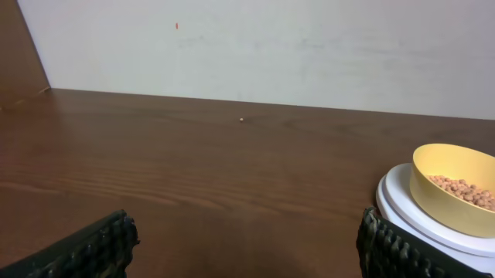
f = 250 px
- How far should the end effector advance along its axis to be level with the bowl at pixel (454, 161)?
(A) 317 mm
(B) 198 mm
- (B)
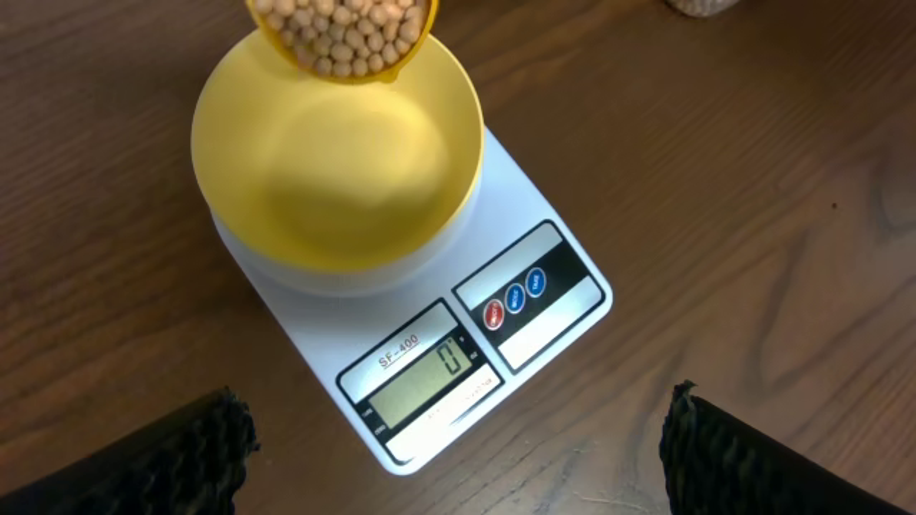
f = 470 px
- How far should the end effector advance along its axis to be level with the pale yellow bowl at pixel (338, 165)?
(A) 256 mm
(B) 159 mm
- (B)
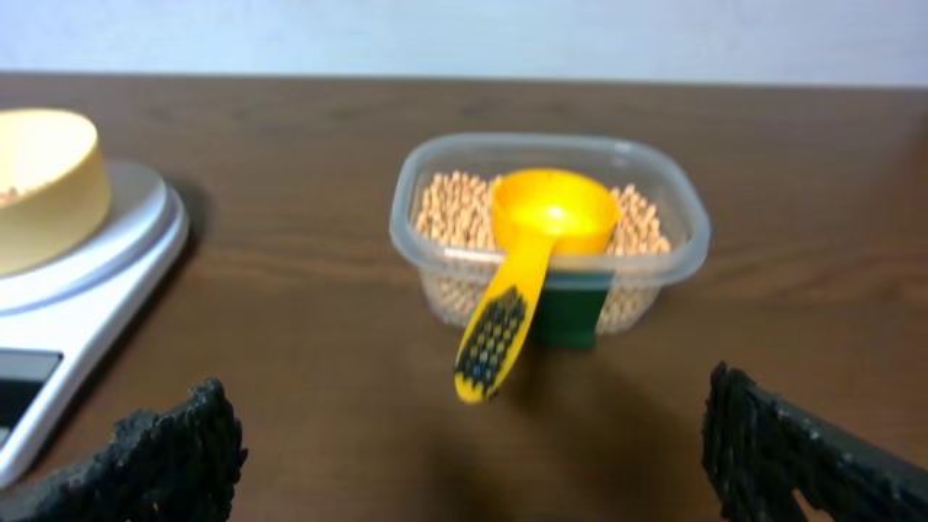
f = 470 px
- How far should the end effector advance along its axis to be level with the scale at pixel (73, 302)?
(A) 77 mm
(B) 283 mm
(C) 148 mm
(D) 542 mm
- (C)
